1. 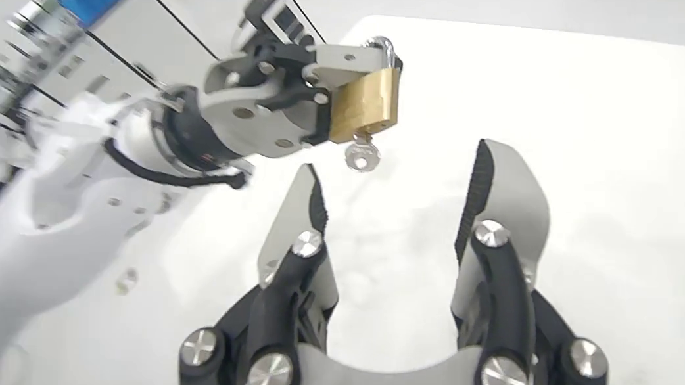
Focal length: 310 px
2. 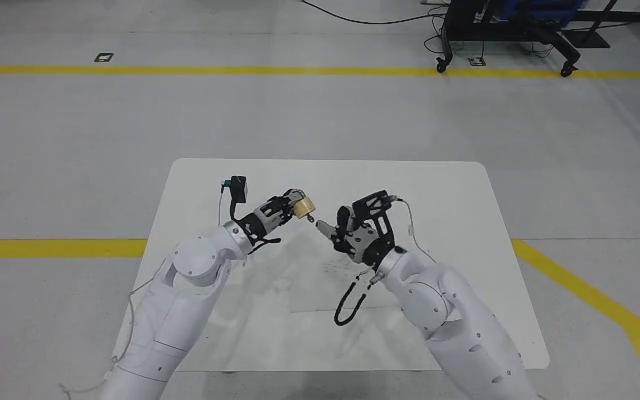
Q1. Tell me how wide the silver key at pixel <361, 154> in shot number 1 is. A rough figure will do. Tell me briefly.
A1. About 2 centimetres across.

